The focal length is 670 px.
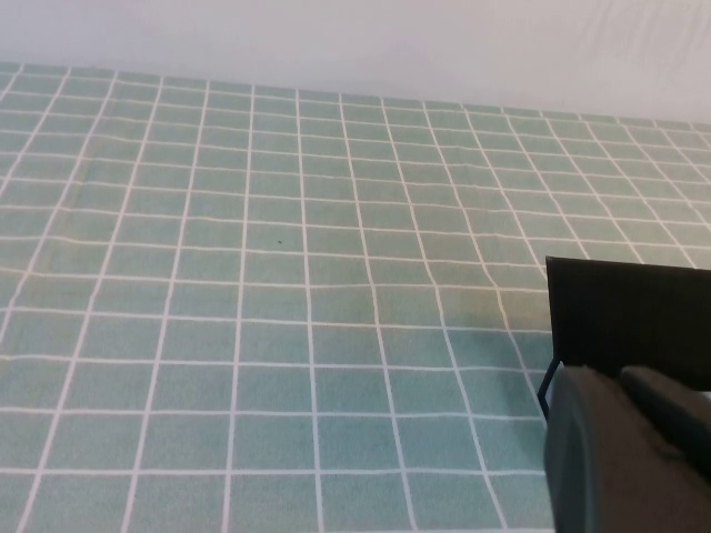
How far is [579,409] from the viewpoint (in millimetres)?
99

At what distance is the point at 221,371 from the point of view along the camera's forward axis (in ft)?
1.366

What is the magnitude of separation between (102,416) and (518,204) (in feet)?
1.315

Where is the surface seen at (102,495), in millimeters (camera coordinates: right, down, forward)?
(-126, 112, 344)

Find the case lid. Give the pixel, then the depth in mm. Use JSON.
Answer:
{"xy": [629, 310], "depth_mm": 416}

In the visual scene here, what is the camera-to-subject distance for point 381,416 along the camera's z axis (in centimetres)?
40.2

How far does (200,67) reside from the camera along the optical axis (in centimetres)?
73.8

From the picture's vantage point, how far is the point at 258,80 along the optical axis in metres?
0.751

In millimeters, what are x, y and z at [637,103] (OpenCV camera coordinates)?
(335, -202, 794)

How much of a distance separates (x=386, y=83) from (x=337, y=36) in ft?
0.256

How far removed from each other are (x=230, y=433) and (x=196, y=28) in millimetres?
488

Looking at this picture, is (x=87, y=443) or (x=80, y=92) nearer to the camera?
(x=87, y=443)

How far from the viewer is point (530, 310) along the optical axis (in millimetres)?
496

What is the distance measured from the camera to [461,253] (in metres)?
0.544

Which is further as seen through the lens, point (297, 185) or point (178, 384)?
point (297, 185)

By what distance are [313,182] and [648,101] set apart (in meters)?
0.442

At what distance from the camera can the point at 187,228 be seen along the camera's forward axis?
1.736 feet

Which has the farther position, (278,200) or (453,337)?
(278,200)
